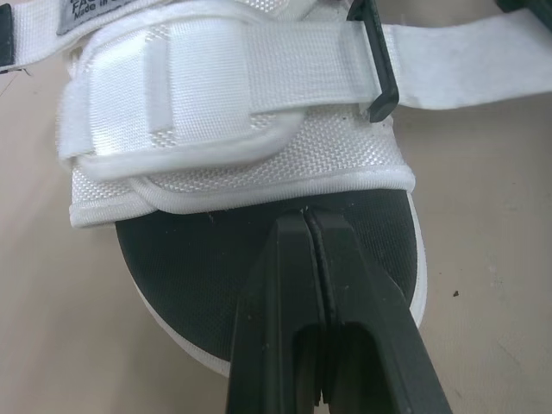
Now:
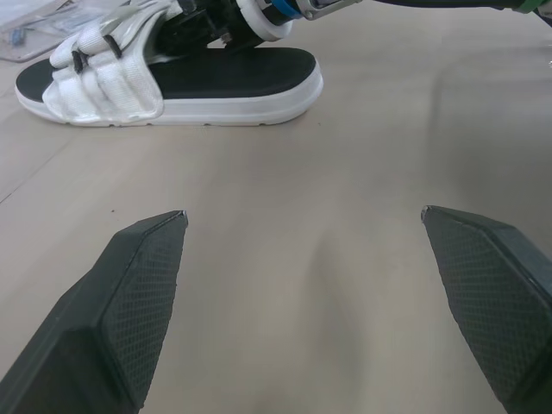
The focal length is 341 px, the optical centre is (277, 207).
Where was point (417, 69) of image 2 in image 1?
out of view
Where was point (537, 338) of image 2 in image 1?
on the gripper
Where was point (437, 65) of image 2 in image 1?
out of view
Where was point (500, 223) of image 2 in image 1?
on the gripper
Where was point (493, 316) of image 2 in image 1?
on the gripper
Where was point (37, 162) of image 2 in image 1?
out of view
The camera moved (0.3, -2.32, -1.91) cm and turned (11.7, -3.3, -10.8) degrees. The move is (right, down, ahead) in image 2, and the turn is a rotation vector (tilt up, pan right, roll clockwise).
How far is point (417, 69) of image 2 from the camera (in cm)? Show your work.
Match in image 1: out of view, so can't triangulate
Depth by eye ≈ 28.9 cm
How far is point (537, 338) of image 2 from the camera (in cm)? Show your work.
Match in image 1: it moves with the camera, so can't triangulate
Depth by eye ≈ 5.8 cm
